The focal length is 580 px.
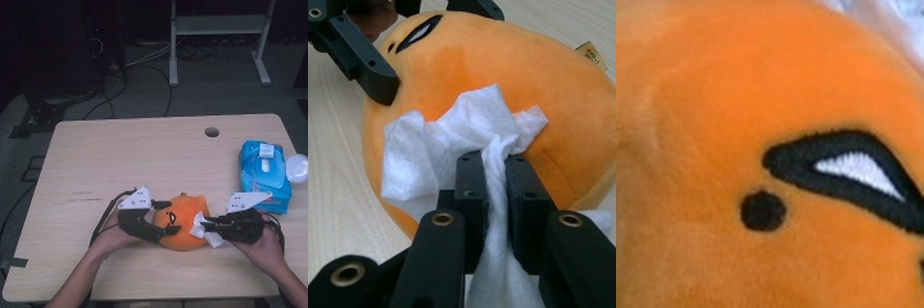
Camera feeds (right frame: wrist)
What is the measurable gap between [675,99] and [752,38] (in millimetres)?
18

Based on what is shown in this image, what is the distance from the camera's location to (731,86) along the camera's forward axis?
0.291 ft

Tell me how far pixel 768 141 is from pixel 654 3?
39 millimetres

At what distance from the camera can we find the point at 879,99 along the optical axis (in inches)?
3.72

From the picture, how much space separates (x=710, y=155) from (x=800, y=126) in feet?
0.05

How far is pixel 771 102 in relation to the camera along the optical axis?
0.09 meters

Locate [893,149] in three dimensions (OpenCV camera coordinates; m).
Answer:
(0.019, -0.001, 0.092)

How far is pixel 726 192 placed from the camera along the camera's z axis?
0.273 feet

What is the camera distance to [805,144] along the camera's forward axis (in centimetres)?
8.7

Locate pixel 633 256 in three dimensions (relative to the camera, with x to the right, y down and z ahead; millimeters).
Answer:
(-20, 15, 82)

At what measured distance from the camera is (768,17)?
100 millimetres

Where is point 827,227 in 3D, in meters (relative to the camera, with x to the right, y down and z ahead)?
(0.008, 0.010, 0.084)

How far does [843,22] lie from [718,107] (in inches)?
1.30

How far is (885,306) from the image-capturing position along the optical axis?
0.271 feet

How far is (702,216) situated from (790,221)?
0.01 metres

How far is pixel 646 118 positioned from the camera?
8.8 cm

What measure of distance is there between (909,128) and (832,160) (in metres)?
0.02

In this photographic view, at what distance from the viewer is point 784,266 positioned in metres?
0.08
